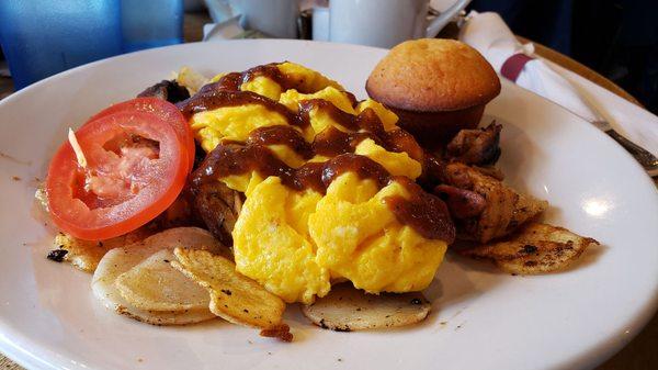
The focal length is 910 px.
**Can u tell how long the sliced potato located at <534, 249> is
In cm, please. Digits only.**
6.4

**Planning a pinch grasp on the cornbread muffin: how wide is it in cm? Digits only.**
7.3

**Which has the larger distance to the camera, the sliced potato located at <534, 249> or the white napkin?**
white napkin

